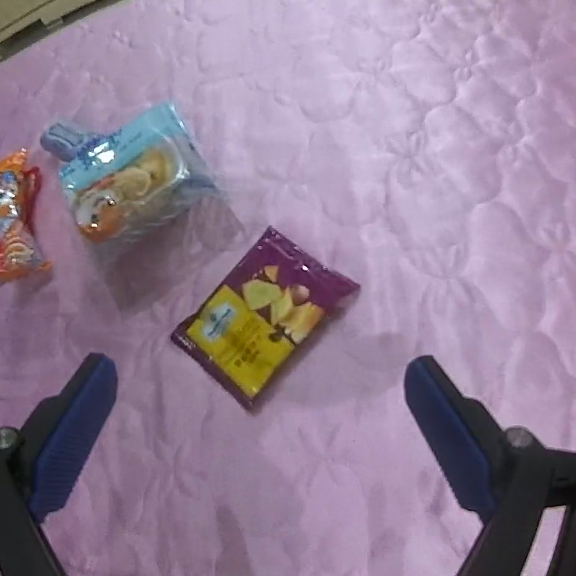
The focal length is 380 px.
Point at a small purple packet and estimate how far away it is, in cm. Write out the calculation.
Pixel: (277, 294)
Edges: (209, 372), (312, 258)
Apparent span = sqrt((312 - 209)^2 + (372 - 258)^2) = 154 px
Real span: about 7.4 cm
Depth = focal length * real span / apparent span = 380 * 7.4 / 154 = 18.3 cm
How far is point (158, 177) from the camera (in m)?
0.185
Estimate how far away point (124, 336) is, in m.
0.193
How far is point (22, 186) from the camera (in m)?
0.236
